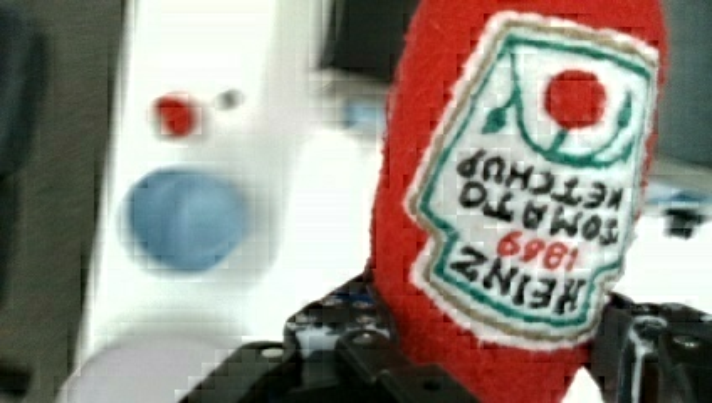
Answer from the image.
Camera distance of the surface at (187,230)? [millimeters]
501 mm
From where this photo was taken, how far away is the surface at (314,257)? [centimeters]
50.3 cm
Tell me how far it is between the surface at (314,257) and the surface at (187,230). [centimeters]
12.5 cm
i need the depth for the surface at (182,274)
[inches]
19.9 in
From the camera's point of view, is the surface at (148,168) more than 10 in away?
yes
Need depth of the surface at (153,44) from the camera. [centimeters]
51.3 cm
